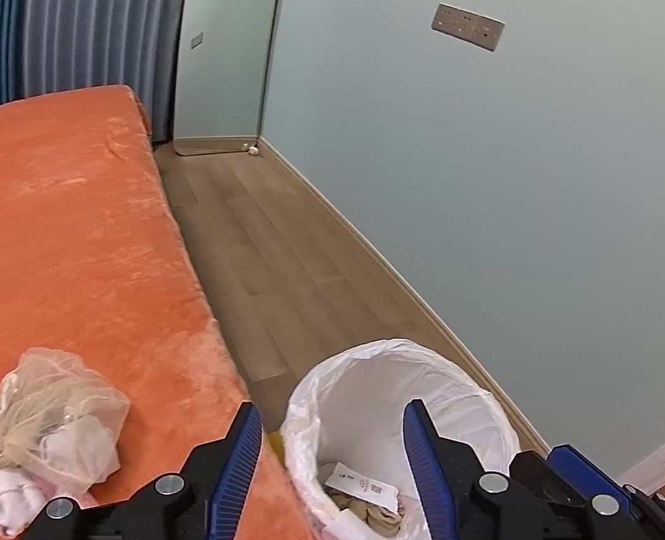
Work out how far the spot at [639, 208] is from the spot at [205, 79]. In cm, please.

about 195.7 cm

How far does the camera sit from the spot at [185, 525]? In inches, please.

about 2.6 in

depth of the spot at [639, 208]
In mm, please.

about 655 mm

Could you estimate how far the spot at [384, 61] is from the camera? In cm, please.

about 122.4 cm

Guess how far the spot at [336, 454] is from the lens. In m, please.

about 0.505 m

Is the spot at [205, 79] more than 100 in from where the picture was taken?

no

